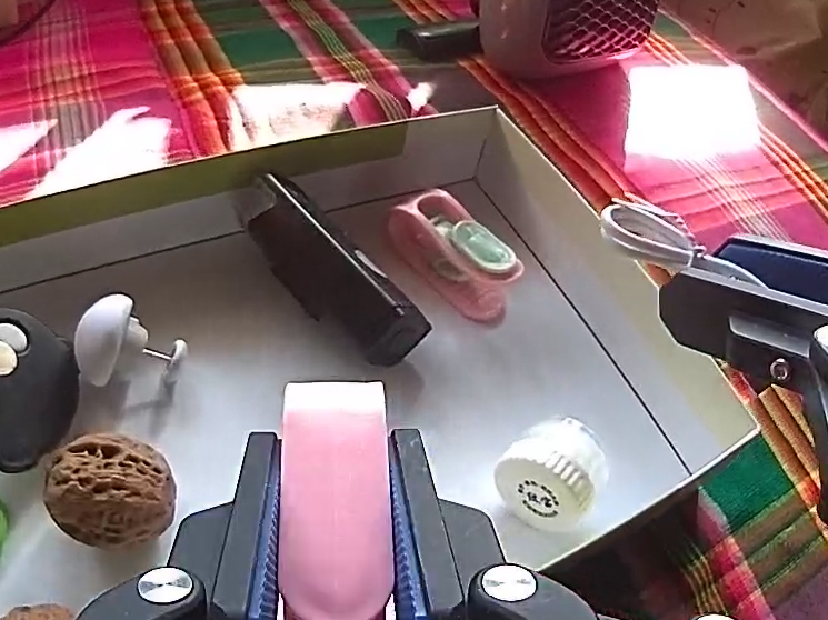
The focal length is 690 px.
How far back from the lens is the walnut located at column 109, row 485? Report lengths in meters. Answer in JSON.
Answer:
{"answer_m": 0.141}
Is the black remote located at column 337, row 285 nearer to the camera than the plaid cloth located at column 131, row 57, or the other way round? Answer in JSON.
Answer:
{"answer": "black remote"}
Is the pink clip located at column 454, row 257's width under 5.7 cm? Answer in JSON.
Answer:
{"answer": true}
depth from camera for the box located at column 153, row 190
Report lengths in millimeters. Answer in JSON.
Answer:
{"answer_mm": 203}
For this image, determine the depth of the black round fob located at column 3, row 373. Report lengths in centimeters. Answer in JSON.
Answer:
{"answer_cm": 16.0}
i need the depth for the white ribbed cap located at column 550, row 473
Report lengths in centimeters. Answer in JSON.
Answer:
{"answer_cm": 15.4}
